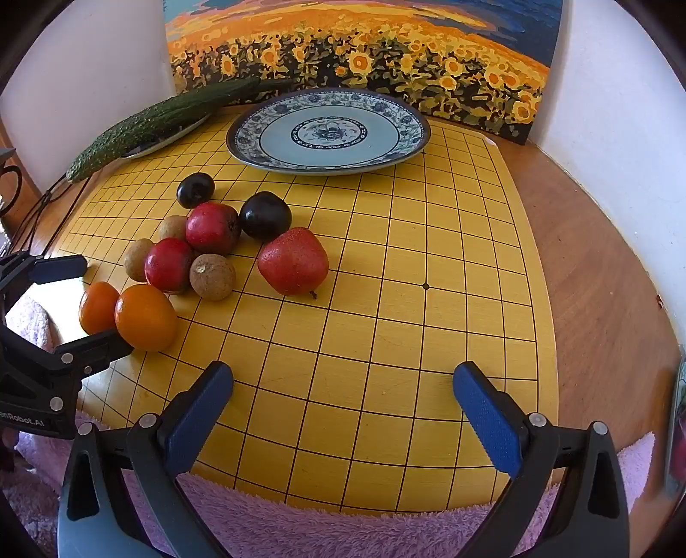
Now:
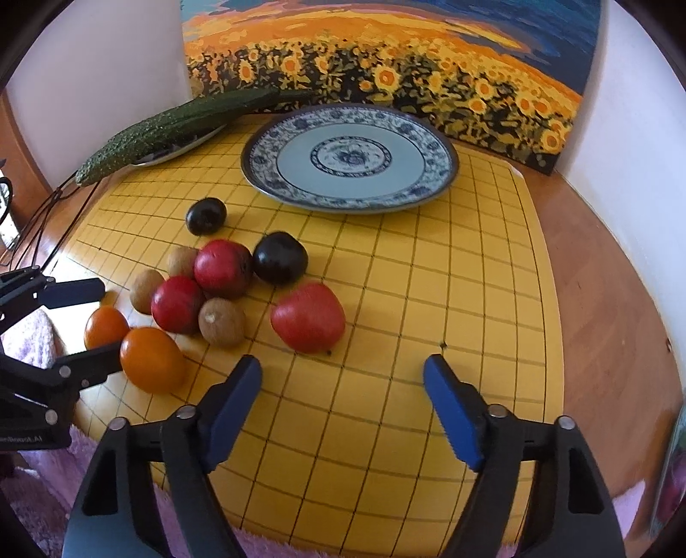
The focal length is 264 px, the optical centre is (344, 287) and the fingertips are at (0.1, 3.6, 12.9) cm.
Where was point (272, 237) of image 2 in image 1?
[257, 196]
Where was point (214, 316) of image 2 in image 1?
[204, 267]
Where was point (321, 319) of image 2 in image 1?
[305, 258]
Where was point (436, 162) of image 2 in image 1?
[409, 133]
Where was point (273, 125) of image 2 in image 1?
[255, 111]
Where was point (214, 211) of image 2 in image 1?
[203, 184]
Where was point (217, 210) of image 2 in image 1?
[206, 183]
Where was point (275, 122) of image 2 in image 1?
[256, 108]
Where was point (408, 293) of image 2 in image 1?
[388, 242]
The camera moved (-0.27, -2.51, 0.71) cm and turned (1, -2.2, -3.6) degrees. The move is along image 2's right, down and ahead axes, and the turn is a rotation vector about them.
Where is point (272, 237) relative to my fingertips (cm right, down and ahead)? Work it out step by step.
In image 1: (257, 196)
Lens distortion: too large to triangulate
Estimated depth ≈ 13.1 cm
Right of the camera ≈ -3.7 cm
Down from the camera ≈ -2.6 cm
Offset = (right, down, depth) − fingertips = (-3.7, -2.6, 13.1) − (0.1, 3.6, 12.9) = (-3.8, -6.2, 0.2) cm
Between the fingers? no
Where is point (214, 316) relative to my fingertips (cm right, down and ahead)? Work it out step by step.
In image 1: (204, 267)
Lens distortion: too large to triangulate
Estimated depth ≈ 11.0 cm
Right of the camera ≈ -6.0 cm
Down from the camera ≈ 1.3 cm
Offset = (right, down, depth) − fingertips = (-6.0, 1.3, 11.0) − (0.1, 3.6, 12.9) = (-6.1, -2.3, -1.9) cm
Between the fingers? no
